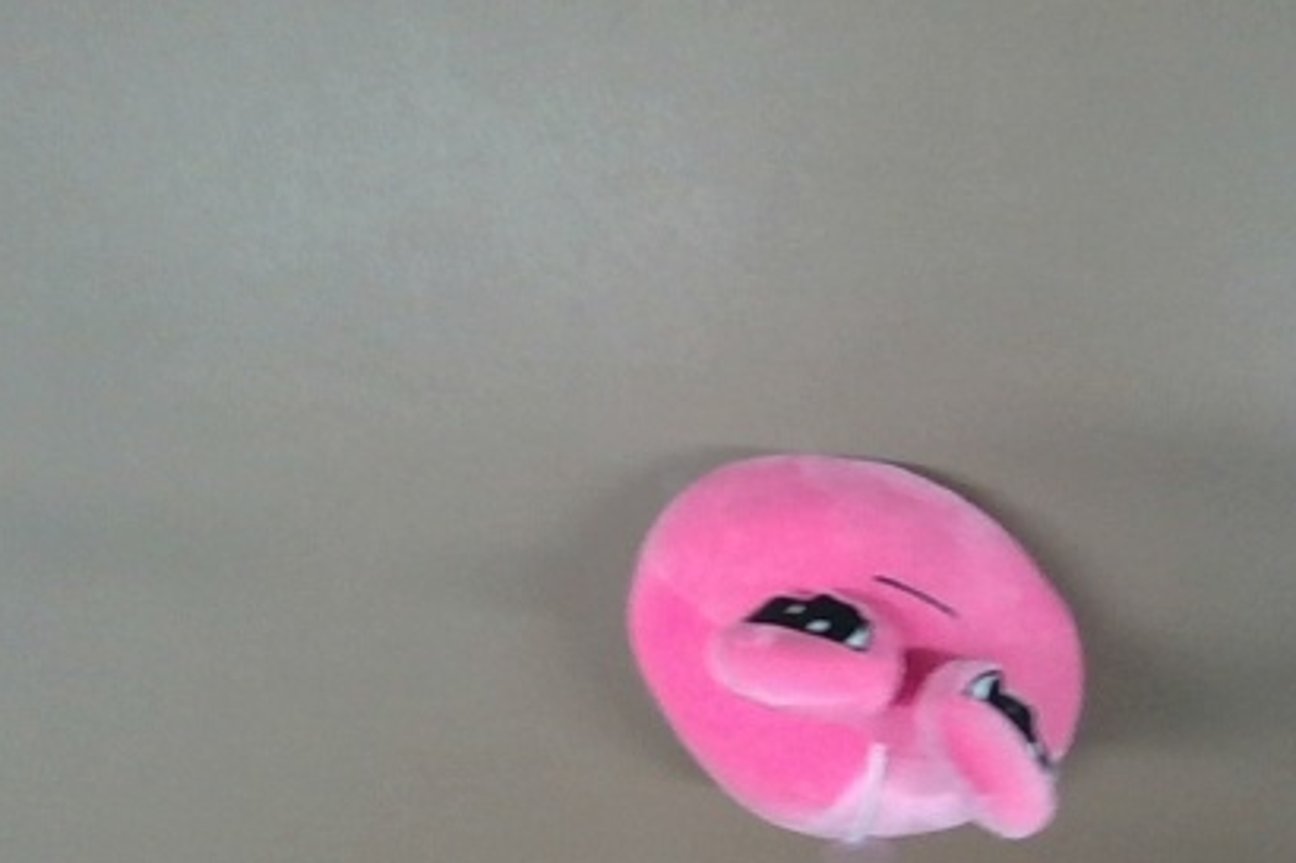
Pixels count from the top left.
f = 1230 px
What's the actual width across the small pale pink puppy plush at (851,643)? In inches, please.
roughly 7.1 in
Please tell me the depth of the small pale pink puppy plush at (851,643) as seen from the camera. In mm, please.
roughly 395 mm
